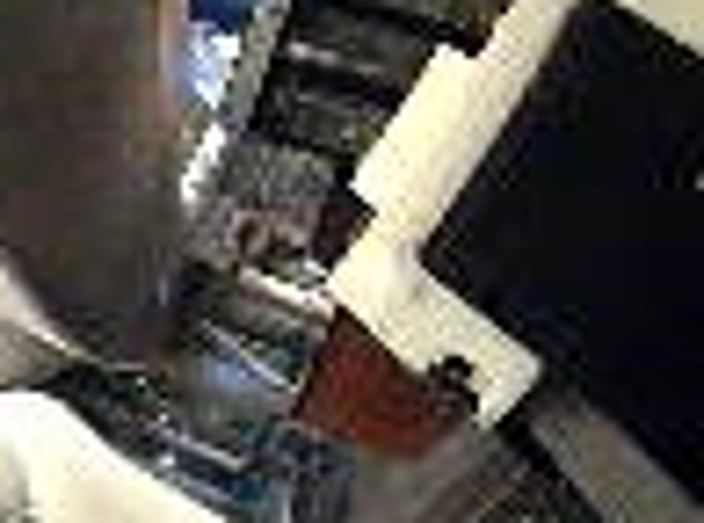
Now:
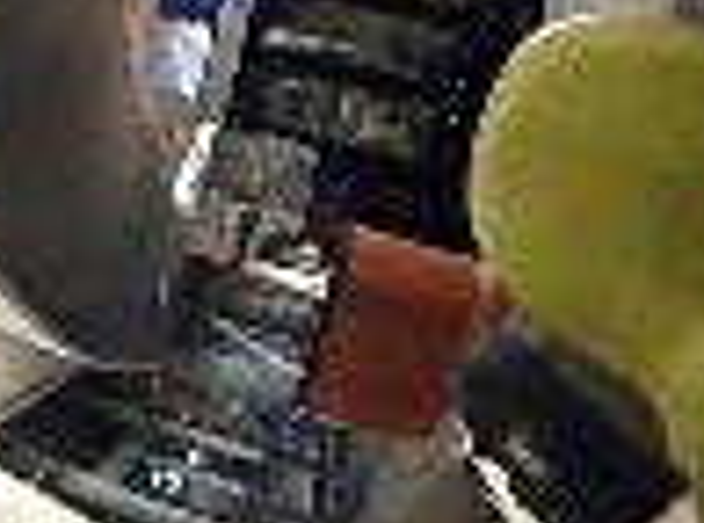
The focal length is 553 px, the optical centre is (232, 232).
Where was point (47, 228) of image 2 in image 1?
[60, 221]
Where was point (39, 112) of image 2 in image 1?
[66, 104]
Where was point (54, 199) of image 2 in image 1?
[70, 193]
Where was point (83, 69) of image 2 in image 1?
[112, 65]
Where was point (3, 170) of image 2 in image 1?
[26, 159]
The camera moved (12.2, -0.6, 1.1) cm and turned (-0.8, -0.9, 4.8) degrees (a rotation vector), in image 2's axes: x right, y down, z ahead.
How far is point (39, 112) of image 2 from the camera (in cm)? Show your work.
Same point in image 1: (66, 104)
Lens distortion: too large to triangulate
Depth by eye ≈ 252.3 cm
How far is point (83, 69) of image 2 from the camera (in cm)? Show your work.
Same point in image 1: (112, 65)
Lens distortion: too large to triangulate
Depth by eye ≈ 277.6 cm
